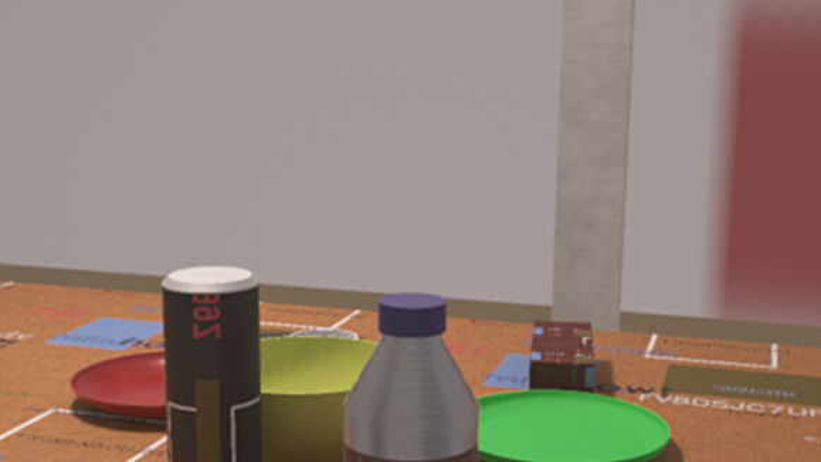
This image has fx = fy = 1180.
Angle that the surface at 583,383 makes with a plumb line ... 0 degrees
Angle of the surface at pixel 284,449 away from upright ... 40 degrees
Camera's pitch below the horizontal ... 10 degrees
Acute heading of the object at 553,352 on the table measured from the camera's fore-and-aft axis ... 7 degrees
